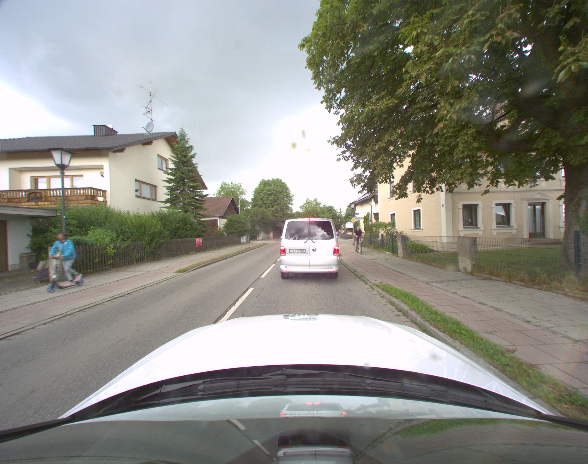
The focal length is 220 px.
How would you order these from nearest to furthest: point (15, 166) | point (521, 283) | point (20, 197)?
1. point (521, 283)
2. point (20, 197)
3. point (15, 166)

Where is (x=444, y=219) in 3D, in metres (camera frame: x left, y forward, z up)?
(-8.59, 12.95, 0.65)

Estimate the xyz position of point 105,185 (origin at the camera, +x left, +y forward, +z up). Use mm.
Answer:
(12236, 13991, 2838)

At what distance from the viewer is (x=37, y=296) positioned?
5.48 m

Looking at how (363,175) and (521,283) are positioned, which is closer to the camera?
(521,283)

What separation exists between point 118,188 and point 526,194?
1003 inches

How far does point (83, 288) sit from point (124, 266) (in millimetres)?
3463

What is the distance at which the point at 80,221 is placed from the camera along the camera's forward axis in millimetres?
10819

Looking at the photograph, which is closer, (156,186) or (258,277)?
(258,277)

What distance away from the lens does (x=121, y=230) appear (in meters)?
10.8

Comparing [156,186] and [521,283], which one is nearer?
[521,283]

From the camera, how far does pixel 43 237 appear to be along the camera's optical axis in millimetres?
10563

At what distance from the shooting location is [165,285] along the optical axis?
6575 mm

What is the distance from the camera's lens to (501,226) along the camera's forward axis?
12956 mm

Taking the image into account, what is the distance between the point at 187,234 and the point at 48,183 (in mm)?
9602

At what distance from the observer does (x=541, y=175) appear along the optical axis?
5.21m

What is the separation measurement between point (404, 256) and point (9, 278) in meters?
16.6

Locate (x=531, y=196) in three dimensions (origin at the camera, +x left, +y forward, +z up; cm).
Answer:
(-1372, 1293, 200)

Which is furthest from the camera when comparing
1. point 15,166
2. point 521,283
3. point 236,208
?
point 236,208

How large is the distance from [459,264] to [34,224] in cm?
1853

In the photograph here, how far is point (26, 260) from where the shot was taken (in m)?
10.4

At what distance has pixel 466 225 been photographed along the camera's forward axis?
42.3ft

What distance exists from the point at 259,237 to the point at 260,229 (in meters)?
1.36
